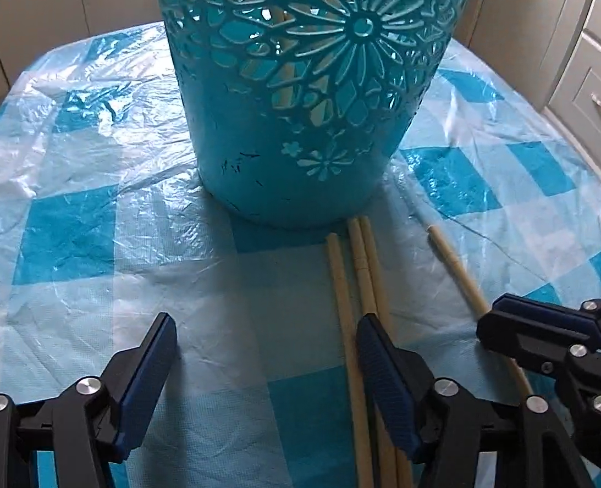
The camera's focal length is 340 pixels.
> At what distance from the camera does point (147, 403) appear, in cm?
8.1 cm
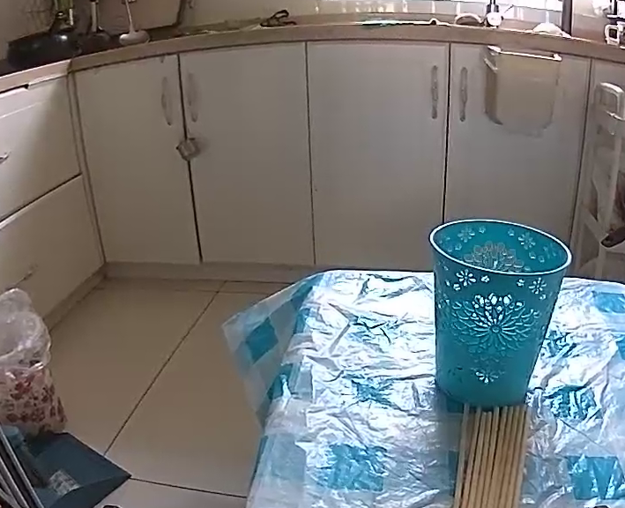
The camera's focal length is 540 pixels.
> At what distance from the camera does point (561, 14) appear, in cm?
157.7 cm
